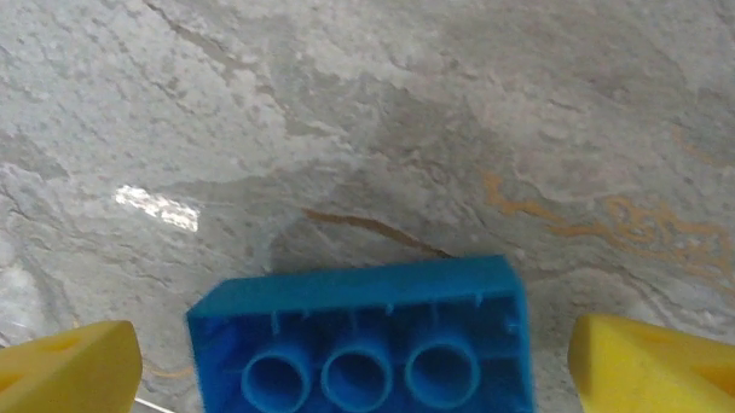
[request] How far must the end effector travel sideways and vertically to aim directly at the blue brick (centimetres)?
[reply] 0.8 centimetres right; 0.1 centimetres down.
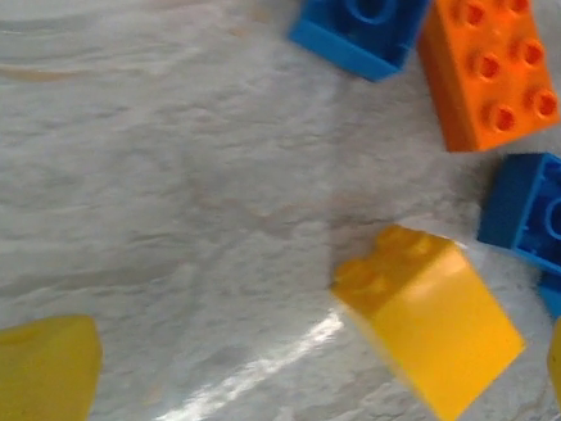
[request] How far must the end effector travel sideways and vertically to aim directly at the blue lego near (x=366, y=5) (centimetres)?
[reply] 1.2 centimetres right; 4.8 centimetres up.
